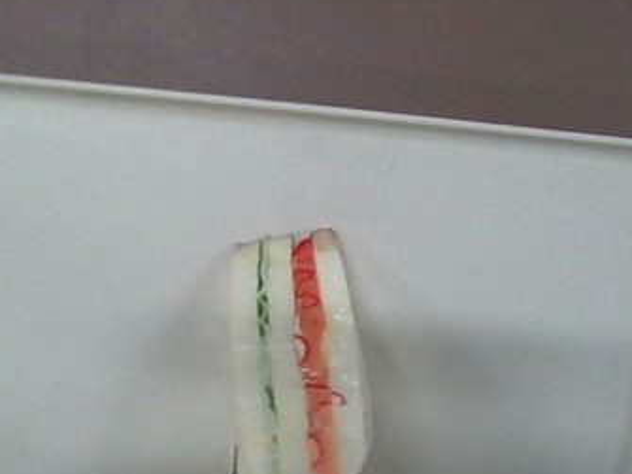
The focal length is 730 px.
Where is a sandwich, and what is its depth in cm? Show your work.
Position in the image: (299, 412)
Edges: (234, 407), (366, 405)
Apparent size = √((366 − 234)² + (407 − 405)²) = 132 px
Real size ≈ 5.1 cm
Depth = focal length × real size / apparent size = 730 × 5.1 / 132 = 28.2 cm
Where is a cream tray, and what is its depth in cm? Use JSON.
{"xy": [36, 355], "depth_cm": 34.0}
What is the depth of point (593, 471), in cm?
36.7
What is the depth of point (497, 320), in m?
0.348
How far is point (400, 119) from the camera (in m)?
0.321
